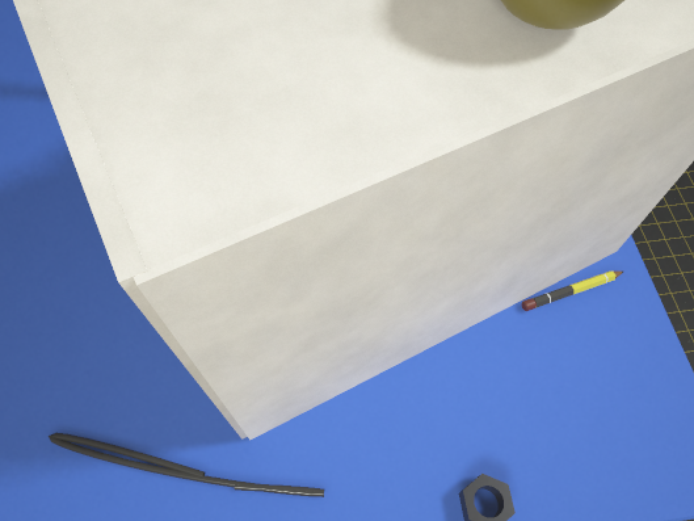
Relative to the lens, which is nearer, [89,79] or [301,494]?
[89,79]

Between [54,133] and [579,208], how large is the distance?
0.493 meters

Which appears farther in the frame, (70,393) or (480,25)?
(70,393)

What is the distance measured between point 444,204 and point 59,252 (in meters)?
0.380

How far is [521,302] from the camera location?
0.466 metres

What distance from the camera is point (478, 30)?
25.3 centimetres

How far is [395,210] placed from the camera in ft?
0.771

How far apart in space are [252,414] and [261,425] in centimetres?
3.6

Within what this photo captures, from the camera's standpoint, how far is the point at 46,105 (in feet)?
1.888

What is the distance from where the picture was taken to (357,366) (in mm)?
391

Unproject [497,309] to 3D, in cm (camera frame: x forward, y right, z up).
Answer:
(45.1, 12.4, -4.0)

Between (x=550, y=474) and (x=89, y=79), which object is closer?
(x=89, y=79)

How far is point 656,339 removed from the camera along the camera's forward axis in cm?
45.0

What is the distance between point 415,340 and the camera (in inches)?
16.08

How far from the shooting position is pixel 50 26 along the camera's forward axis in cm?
25.3

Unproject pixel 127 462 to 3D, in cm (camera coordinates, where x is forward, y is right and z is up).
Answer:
(39.7, -15.8, -14.6)

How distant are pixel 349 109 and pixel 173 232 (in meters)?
0.087
